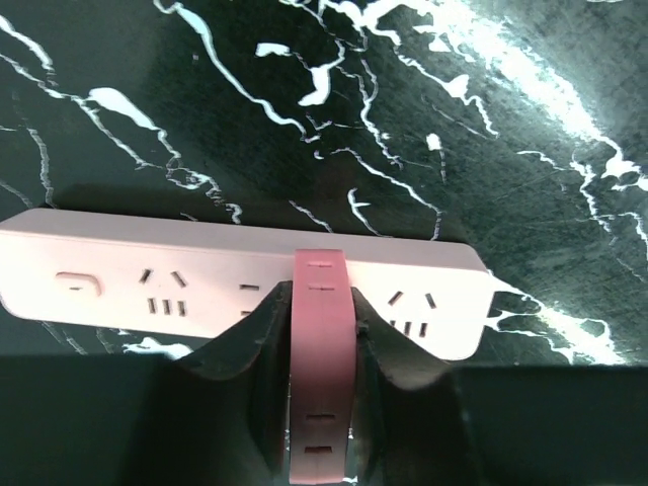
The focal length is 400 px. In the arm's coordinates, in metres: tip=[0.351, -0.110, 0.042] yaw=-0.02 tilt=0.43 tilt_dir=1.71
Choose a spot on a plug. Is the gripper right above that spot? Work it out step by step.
Plug: pixel (322, 375)
Spot straight below the gripper: (320, 297)
Error right in the image: about 0.005 m
Error up in the image: about 0.011 m (measured parallel to the ground, though from here the point appears below the landing spot)
Image right, in the arm's axes = (cos(yaw), sin(yaw)) = (cos(-0.02), sin(-0.02)) = (1.000, -0.020)
Image up, in the arm's axes = (-sin(yaw), cos(yaw)) = (0.020, 1.000)
Move = error right * image right + error up * image up = 0.005 * (1.000, -0.020) + 0.011 * (0.020, 1.000) = (0.005, 0.011) m
New position = tip + move = (0.351, -0.110) + (0.005, 0.011) = (0.356, -0.099) m
Distance to move = sqrt(0.005^2 + 0.011^2) = 0.012 m
Lined up (within 0.02 m)? 0.012 < 0.02, so yes
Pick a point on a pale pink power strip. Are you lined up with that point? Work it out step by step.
Pale pink power strip: pixel (122, 289)
Spot straight below the gripper: (320, 297)
Error right in the image: about -0.076 m
Error up in the image: about 0.001 m
Image right, in the arm's axes = (cos(yaw), sin(yaw)) = (cos(-0.02), sin(-0.02)) = (1.000, -0.020)
Image up, in the arm's axes = (-sin(yaw), cos(yaw)) = (0.020, 1.000)
Move = error right * image right + error up * image up = -0.076 * (1.000, -0.020) + 0.001 * (0.020, 1.000) = (-0.076, 0.003) m
New position = tip + move = (0.351, -0.110) + (-0.076, 0.003) = (0.275, -0.107) m
Distance to move = sqrt((-0.076)^2 + 0.003^2) = 0.076 m
Lined up (within 0.02 m)? 0.076 >= 0.02, so no
